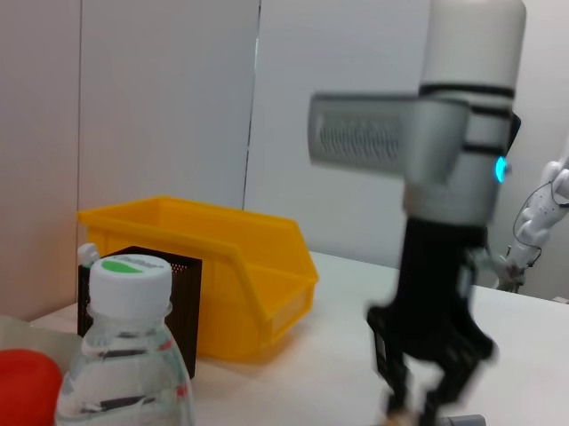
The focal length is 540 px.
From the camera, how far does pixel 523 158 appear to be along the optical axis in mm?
2461

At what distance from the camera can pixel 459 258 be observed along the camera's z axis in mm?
322

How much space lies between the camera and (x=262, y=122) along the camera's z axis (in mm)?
940

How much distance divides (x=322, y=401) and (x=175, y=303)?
0.15m

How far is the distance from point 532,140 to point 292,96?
6.184 feet

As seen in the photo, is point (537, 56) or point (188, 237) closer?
point (188, 237)

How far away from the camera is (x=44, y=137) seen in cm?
55.1

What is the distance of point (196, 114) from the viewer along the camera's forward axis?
790 mm

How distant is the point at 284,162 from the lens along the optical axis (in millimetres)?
944

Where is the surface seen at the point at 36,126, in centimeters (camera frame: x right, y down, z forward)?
(-23.9, -8.8, 53.9)

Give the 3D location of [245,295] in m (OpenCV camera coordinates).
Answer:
(-0.030, 0.072, 0.489)

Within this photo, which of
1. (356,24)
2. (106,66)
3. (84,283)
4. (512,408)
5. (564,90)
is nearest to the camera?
(84,283)

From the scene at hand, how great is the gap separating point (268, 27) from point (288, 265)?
0.48m

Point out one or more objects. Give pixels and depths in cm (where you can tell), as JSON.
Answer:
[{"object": "bottle", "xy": [124, 354], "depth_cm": 21.7}, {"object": "trash can", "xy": [223, 265], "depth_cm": 49.1}, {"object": "eraser", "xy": [396, 422]}]

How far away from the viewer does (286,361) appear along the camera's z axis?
21.02 inches

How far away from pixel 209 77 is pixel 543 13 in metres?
2.07

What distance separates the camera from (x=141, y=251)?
0.48 m

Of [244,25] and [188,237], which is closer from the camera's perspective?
[188,237]
